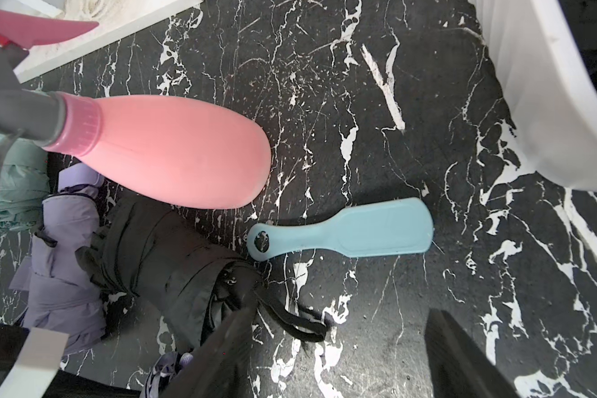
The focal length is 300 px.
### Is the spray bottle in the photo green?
No, the spray bottle is pink.

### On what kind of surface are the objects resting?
A black surface with white, marble-like veining.

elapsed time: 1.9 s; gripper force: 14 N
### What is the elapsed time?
The elapsed time is 1.9 seconds.

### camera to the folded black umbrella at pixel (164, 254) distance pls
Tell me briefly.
About 24.3 cm.

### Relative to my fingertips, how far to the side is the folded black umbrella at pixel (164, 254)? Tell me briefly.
From here, 14.2 cm left.

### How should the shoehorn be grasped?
It should be gripped gently across its narrow handle, with the fingers closing on its two edges.

